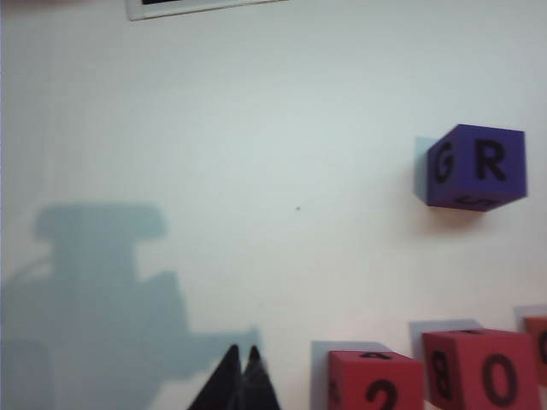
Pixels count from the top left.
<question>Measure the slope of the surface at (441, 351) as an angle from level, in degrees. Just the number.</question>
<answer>89</answer>
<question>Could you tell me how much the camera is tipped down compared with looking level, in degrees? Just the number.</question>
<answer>76</answer>
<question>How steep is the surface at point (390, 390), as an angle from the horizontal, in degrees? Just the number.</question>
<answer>1</answer>
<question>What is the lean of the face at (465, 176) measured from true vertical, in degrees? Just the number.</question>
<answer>88</answer>
